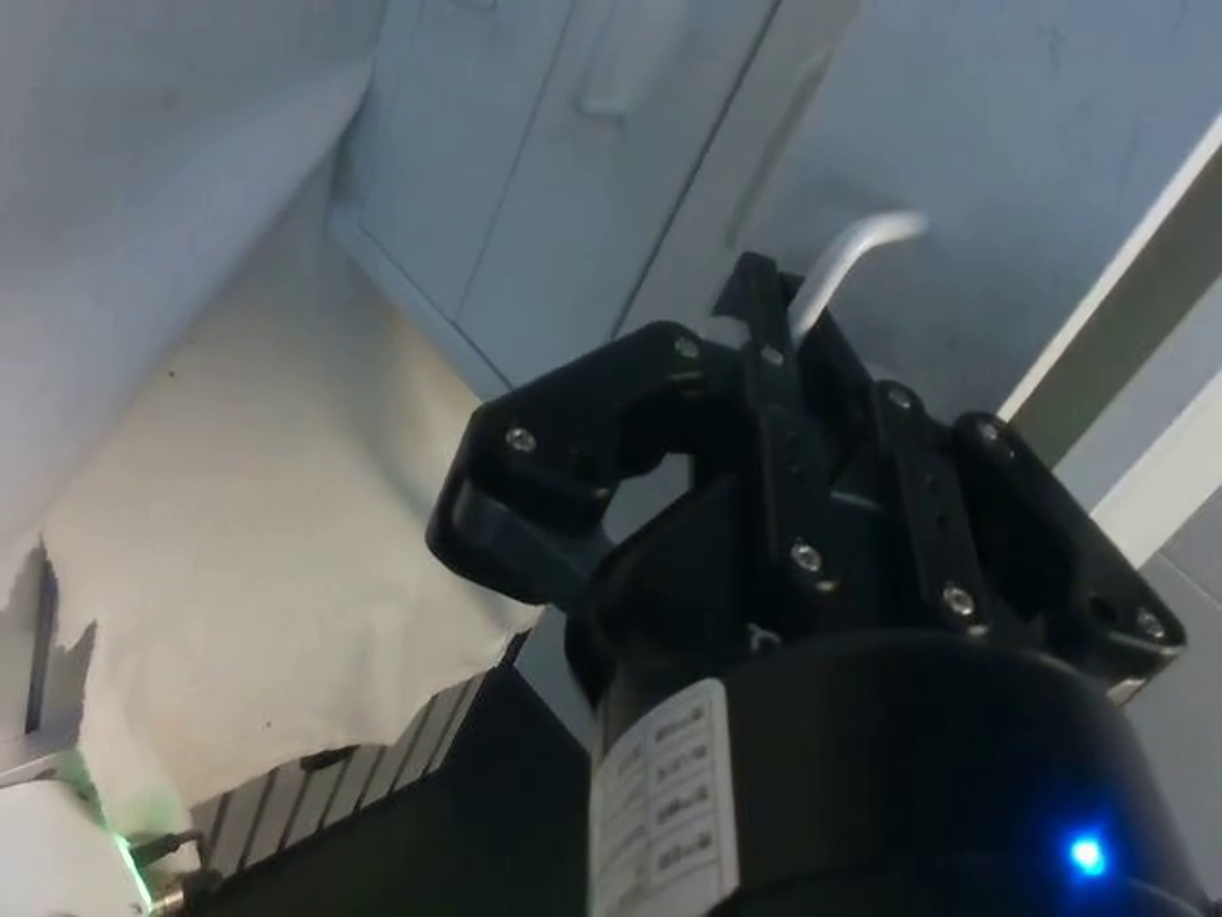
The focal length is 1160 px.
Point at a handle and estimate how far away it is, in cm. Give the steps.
Pixel: (642, 29)
Opposite edges: (598, 44), (664, 65)
Apparent span = √((664 - 598)² + (65 - 44)²) = 69 px
Actual span ≈ 2.4 cm
Distance from the camera = focal length × actual span / apparent span = 1160 × 2.4 / 69 = 40.3 cm
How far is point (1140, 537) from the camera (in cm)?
50.2
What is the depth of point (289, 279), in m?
0.553
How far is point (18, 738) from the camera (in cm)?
67.8
